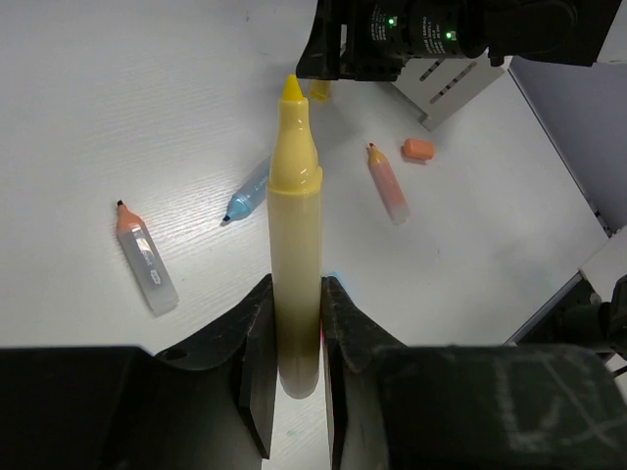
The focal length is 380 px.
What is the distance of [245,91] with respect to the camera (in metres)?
0.43

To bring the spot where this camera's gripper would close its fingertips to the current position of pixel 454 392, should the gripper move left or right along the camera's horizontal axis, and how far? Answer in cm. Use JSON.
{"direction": "right", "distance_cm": 1.8}

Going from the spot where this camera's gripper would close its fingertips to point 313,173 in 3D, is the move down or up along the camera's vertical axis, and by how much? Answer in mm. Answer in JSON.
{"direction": "up", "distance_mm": 32}

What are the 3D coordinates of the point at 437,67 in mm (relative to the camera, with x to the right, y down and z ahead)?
(147, -211, 463)

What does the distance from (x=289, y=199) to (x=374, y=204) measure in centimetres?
37.6

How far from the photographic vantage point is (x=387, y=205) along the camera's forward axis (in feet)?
1.52

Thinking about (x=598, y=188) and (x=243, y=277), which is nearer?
(x=243, y=277)

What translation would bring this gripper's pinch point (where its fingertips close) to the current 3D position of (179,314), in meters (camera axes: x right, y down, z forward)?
(-0.112, 0.048, 0.181)

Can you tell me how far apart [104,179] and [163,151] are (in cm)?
6.0

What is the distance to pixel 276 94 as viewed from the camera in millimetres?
446

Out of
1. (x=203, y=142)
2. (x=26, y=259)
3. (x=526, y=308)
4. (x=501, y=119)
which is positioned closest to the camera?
(x=26, y=259)

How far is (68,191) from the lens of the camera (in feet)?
1.05

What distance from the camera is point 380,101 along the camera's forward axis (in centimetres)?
51.7

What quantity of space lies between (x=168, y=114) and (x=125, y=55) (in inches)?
2.90

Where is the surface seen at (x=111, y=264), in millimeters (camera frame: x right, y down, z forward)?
(-172, 20, 319)

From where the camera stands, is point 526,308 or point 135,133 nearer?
point 135,133

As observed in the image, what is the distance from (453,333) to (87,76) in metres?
0.47

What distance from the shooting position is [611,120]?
2.105 feet

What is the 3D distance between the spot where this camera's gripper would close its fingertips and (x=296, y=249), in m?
0.05

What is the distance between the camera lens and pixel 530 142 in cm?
64.4

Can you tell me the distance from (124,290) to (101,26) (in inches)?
10.55

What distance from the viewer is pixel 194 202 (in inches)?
14.39

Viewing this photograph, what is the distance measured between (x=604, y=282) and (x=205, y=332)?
2.340ft

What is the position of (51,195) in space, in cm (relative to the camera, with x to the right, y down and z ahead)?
(-22.0, -3.8, 31.6)

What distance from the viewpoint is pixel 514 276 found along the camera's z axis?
52.7 cm

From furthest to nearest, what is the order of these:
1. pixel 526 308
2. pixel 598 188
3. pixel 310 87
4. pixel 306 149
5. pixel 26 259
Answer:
pixel 598 188 > pixel 526 308 > pixel 310 87 > pixel 26 259 > pixel 306 149

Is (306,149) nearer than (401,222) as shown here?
Yes
